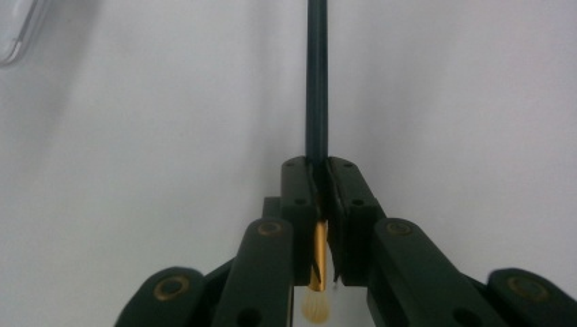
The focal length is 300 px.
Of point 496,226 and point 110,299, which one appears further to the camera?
point 496,226

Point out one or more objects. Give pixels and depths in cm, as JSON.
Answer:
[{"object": "brush handle", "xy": [316, 82], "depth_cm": 8.7}]

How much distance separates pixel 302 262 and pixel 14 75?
133 millimetres

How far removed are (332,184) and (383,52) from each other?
80 mm

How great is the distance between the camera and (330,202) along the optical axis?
3.33 inches

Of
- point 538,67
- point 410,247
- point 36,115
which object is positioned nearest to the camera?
point 410,247

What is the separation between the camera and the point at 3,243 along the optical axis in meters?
0.12

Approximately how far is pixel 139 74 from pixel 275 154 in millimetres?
65

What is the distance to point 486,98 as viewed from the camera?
14.0cm

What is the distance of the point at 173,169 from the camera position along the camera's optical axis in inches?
4.90

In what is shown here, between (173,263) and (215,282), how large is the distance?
0.08 meters

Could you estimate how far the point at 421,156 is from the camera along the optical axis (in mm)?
137

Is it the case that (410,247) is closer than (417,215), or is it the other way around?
(410,247)

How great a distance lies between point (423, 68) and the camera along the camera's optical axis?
0.14 m

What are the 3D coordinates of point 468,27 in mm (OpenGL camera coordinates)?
(84, 63, -137)

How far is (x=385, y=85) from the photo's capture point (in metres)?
0.13

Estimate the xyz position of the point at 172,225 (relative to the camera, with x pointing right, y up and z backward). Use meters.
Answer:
(-0.050, -0.026, -0.125)

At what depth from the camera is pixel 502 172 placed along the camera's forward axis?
143 mm
